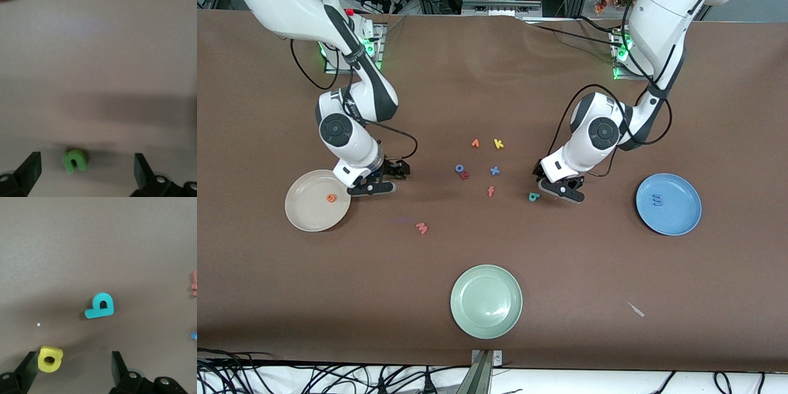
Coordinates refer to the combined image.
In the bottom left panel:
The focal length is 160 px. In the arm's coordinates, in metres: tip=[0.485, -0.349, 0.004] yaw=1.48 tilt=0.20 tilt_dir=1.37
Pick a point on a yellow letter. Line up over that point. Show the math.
Yellow letter: pixel (49, 358)
Going straight down, the gripper lands at: (73, 351)
Error right in the image ≈ -0.026 m
Error up in the image ≈ -0.006 m
Image right, in the arm's axes = (cos(yaw), sin(yaw)) = (cos(1.48), sin(1.48)) = (0.091, 0.996)
Image up, in the arm's axes = (-sin(yaw), cos(yaw)) = (-0.996, 0.091)
Move = error right × image right + error up × image up = -0.026 × (0.091, 0.996) + (-0.006) × (-0.996, 0.091) = (0.004, -0.026) m
New position = tip + move = (0.485, -0.349) + (0.004, -0.026) = (0.489, -0.375) m
Length of the move = √(0.004² + (-0.026)²) = 0.026 m
Already lined up (within 0.02 m)? 0.026 ≥ 0.02, so no
